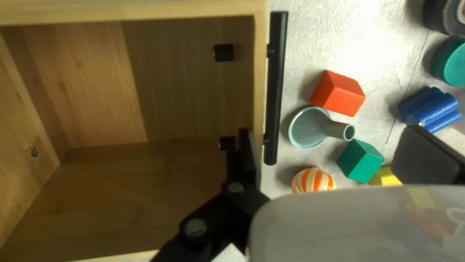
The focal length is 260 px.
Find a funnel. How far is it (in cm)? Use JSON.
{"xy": [312, 126], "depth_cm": 29.4}
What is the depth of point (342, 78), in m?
0.273
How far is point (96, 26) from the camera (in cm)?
21.9
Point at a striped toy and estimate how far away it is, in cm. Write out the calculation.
Pixel: (312, 180)
Endpoints: (291, 181), (331, 177)
Size in pixels = sqrt((331 - 291)^2 + (181 - 177)^2) = 40 px
Actual size: about 4.7 cm
Depth = focal length * actual size / size in pixels = 260 * 4.7 / 40 = 30.6 cm
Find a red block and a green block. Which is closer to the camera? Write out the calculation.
Red block: pixel (338, 95), depth: about 25.9 cm
Green block: pixel (360, 159), depth: about 30.4 cm
Depths: 25.9 < 30.4
Answer: red block
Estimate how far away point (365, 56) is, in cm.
27.3
